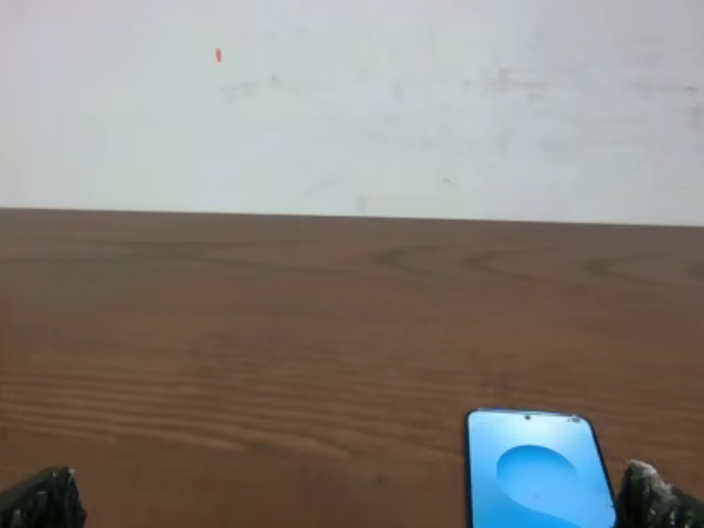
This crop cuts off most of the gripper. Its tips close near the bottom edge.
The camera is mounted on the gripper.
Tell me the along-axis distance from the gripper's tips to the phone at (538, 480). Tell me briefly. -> It's 15.3cm.
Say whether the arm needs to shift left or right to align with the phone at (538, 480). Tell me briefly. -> Right, that's it.
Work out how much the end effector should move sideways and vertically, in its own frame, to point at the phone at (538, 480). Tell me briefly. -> Move 9.5cm right and 13.8cm down.
